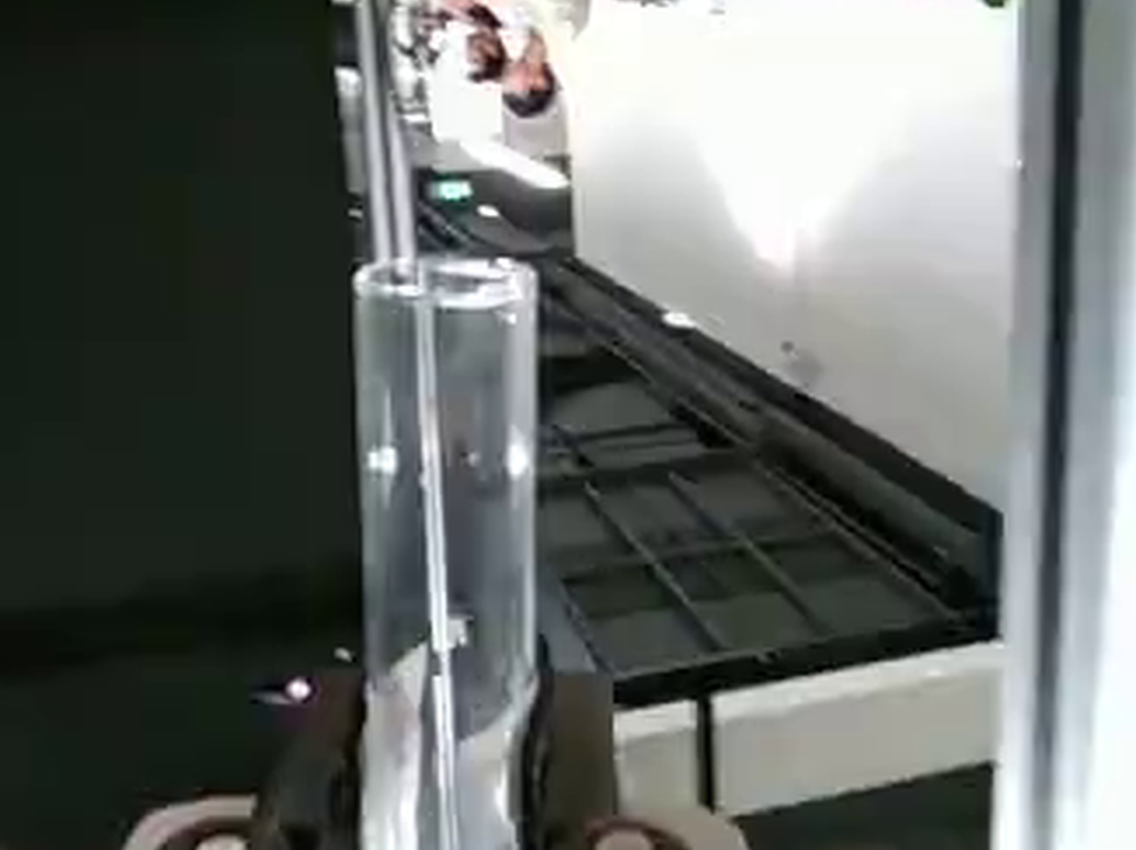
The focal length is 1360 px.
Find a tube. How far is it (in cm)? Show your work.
Position in the image: (447, 322)
Opposite edges: (371, 689), (534, 689)
Span in the image = 534 - 371 = 163 px
Actual span ~ 1.7 cm
Depth = focal length * actual span / span in the image = 1360 * 1.7 / 163 = 14.2 cm
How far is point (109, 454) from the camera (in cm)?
143.8
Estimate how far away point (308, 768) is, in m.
0.13
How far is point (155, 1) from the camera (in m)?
1.38
